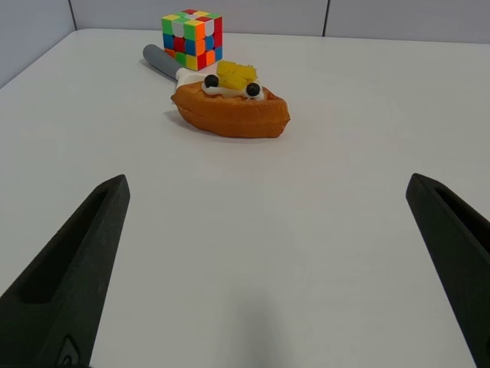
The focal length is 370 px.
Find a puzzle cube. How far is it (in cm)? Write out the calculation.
Pixel: (190, 27)
Opposite edges: (163, 39), (222, 39)
Size in pixels = 222 - 163 = 59 px
Actual size ~ 7.5 cm
Distance = focal length * actual size / size in pixels = 370 * 7.5 / 59 = 47.0 cm
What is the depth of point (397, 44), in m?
0.573
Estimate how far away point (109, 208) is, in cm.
10.1
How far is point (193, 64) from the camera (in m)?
0.467
